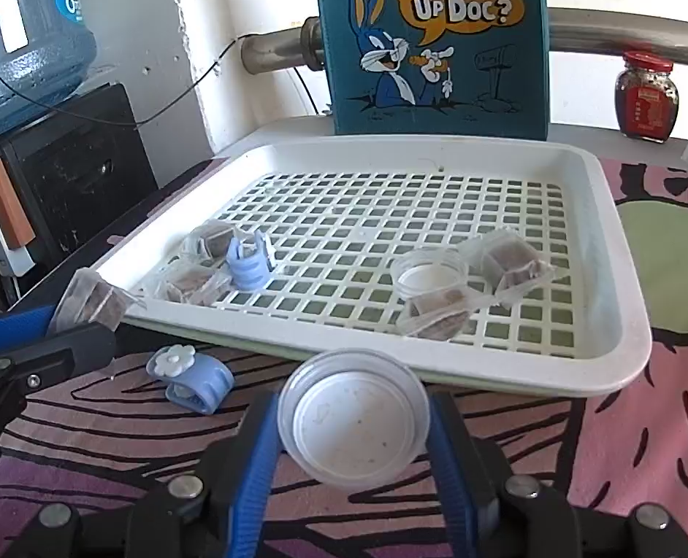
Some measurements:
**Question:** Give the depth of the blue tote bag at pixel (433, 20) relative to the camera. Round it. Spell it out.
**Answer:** forty-two centimetres

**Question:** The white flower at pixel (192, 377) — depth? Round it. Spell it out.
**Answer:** nineteen centimetres

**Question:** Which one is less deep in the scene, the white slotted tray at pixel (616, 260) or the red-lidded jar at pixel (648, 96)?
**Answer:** the white slotted tray

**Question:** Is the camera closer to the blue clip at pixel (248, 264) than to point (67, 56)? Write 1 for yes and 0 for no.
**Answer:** 1

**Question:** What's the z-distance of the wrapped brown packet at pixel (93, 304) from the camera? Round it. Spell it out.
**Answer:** sixteen centimetres

